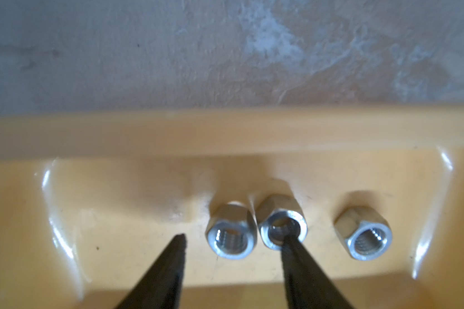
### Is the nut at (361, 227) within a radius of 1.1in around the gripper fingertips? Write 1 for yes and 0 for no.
0

